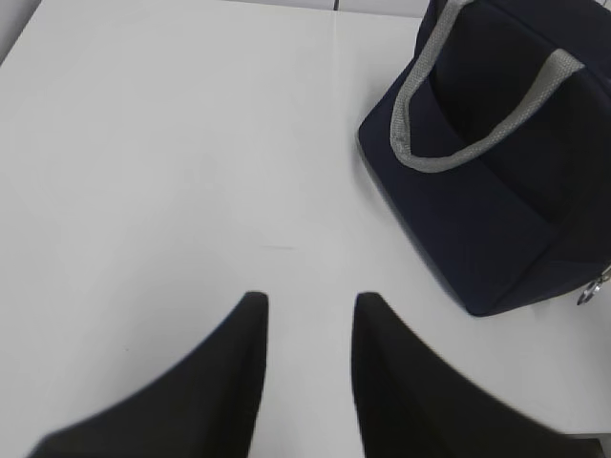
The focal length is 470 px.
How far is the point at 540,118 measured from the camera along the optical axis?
0.288 m

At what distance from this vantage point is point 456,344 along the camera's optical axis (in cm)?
35.6

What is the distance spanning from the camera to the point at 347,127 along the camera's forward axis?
0.494 meters

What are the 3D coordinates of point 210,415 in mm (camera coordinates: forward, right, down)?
(64, -13, 28)

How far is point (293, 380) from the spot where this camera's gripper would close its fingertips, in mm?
221

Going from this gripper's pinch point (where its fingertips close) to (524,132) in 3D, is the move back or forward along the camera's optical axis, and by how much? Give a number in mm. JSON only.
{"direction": "forward", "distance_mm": 179}

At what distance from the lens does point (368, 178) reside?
1.482 ft

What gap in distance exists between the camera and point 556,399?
1.106 ft

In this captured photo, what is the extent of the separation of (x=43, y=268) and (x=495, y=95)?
0.351 meters

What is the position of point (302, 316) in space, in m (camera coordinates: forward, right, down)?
(0.355, -0.002, 0.078)

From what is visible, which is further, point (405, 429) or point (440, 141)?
point (440, 141)

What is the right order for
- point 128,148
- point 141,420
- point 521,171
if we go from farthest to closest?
point 128,148, point 521,171, point 141,420

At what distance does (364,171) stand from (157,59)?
281 mm

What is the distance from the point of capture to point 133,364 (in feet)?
1.050

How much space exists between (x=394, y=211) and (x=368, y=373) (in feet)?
1.098

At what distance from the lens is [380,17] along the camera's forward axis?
2.108ft

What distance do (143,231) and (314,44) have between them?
336 mm

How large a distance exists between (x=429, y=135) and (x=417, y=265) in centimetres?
10.8

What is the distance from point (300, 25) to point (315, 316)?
1.368 feet

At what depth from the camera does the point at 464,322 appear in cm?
36.9

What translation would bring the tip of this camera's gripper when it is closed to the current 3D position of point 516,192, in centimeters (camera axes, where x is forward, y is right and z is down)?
(19.9, 14.0, -4.6)

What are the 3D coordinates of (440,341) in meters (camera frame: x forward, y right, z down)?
(0.357, 0.102, 0.097)

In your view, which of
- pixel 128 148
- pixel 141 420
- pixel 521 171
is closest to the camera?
pixel 141 420

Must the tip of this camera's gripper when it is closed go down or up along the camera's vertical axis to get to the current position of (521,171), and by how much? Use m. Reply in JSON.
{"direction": "up", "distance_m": 0.059}

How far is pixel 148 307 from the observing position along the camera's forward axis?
1.143ft

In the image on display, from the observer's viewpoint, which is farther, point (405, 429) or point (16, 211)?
point (16, 211)
